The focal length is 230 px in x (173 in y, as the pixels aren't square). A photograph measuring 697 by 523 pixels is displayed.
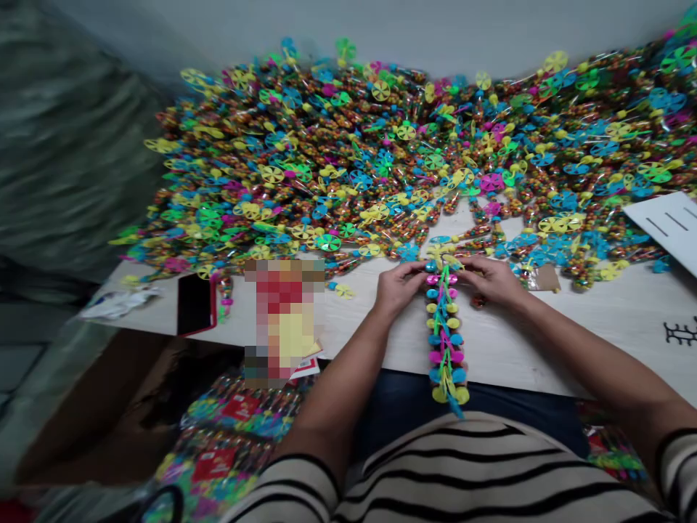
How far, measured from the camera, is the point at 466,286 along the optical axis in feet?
1.215

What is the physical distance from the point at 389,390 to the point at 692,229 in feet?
2.079

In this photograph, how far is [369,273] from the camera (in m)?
0.467

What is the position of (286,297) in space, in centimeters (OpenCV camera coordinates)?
(-12.5, 10.3, 57.3)

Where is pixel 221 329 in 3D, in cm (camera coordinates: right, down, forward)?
(-23.4, 17.5, 55.1)

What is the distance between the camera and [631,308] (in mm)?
262

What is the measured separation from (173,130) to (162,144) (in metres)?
0.066

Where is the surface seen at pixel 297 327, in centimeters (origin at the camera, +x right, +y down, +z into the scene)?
(-10.2, 19.0, 56.8)

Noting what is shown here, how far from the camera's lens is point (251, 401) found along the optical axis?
74.9 cm

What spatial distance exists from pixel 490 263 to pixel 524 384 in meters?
0.249

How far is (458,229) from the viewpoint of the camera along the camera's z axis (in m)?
0.418

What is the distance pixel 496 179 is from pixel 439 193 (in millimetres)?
120

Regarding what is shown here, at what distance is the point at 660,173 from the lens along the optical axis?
0.865 ft

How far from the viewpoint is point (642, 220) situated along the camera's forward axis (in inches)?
10.62

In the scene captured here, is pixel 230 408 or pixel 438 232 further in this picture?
pixel 230 408

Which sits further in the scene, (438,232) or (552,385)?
(438,232)

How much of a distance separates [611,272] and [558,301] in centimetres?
11.3

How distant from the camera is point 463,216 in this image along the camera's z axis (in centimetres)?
42.9

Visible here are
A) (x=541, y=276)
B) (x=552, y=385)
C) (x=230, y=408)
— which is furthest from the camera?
(x=230, y=408)

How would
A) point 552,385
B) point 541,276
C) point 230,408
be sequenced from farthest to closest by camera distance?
point 230,408 → point 541,276 → point 552,385

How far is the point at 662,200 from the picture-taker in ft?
0.865

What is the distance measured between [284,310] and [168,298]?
0.254 meters
